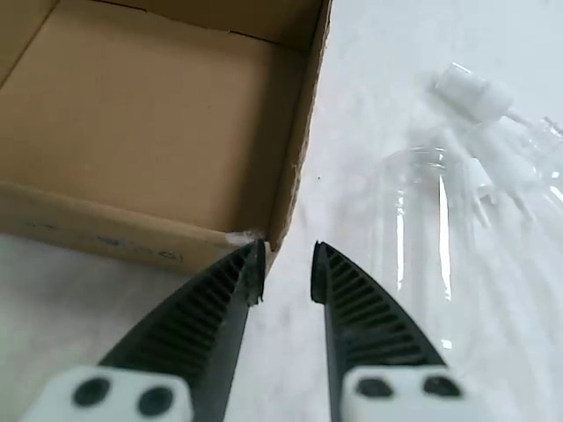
closer to viewer the spot at pixel x=131, y=288 vs the spot at pixel x=476, y=188 - The spot at pixel x=131, y=288
the spot at pixel x=404, y=208–the spot at pixel x=295, y=386 distance - 13.1 cm
the spot at pixel x=492, y=207 camera depth - 27.7 cm
more distant: the spot at pixel x=461, y=209 or the spot at pixel x=295, y=386 - The spot at pixel x=461, y=209
the spot at pixel x=252, y=321 depth - 21.3 cm
